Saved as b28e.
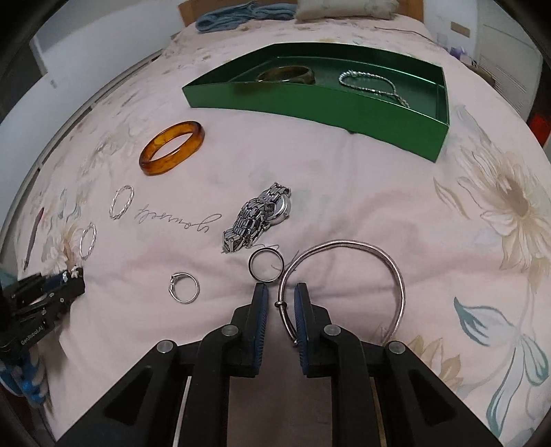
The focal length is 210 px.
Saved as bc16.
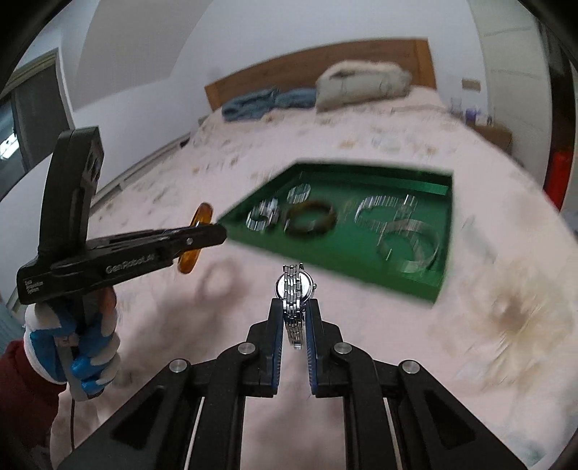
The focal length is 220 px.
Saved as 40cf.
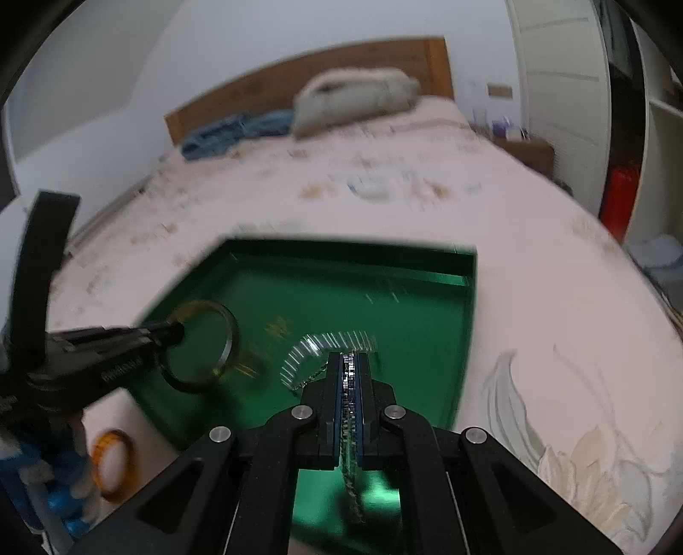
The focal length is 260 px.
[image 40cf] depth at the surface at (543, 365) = 134 millimetres
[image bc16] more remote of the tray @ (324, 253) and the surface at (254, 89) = the surface at (254, 89)
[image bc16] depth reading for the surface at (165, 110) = 1656 millimetres
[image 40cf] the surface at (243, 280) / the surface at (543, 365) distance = 295 millimetres
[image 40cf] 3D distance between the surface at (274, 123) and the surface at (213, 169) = 366 millimetres
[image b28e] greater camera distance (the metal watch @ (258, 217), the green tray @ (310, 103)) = the green tray
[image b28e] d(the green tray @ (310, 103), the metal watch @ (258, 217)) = 109 millimetres
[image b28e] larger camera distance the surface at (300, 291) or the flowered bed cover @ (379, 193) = the flowered bed cover @ (379, 193)
